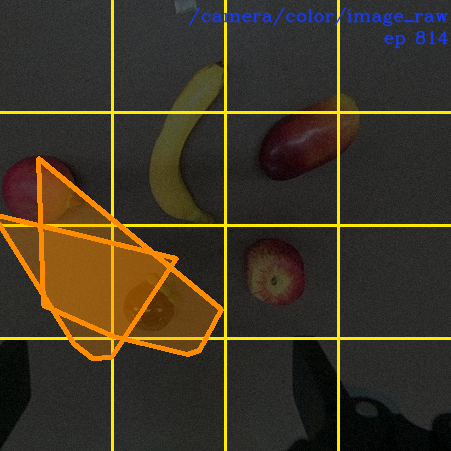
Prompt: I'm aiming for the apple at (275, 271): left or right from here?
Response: right

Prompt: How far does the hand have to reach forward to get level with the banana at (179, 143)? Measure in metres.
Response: 0.335

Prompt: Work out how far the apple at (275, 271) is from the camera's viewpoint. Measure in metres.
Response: 0.496

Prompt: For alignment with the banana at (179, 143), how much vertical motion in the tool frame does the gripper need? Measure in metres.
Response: 0.071 up

